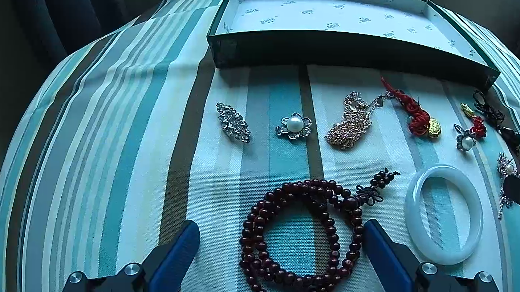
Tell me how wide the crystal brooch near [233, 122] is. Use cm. 1.6 cm
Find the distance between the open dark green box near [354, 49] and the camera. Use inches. 6.5 in
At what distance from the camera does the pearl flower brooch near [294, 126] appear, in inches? 5.7 in
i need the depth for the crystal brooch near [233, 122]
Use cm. 14.5 cm
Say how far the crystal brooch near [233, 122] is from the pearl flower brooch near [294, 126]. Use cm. 4.1 cm
